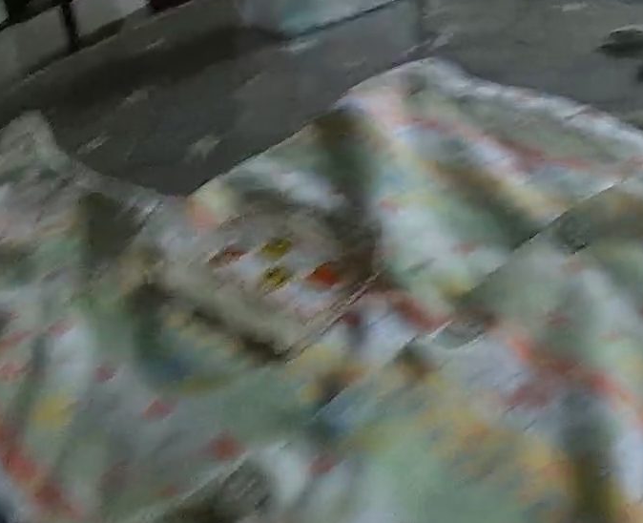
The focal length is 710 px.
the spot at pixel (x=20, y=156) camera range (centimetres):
42.6
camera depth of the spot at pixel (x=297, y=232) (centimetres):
29.3
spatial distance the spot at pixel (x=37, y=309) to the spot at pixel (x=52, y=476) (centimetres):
9.3
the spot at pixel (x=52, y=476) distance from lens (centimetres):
20.9
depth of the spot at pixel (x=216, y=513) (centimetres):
18.2
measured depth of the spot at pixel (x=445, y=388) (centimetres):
21.0
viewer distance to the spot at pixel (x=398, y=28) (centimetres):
50.6
